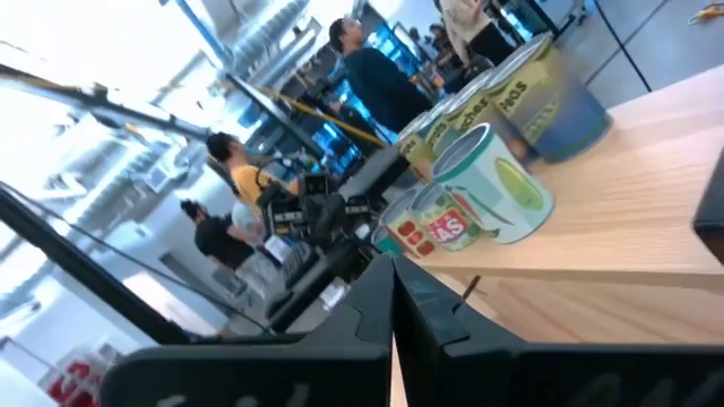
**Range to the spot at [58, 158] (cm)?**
Depth: 354.1cm.

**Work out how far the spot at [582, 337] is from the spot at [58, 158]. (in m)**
Straight line: 4.520m.

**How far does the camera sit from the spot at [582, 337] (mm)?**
Roughly 362mm.

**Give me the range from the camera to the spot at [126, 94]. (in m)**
About 2.724m.

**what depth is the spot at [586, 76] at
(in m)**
About 3.109m from the camera.

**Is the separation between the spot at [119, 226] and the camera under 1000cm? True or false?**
True.

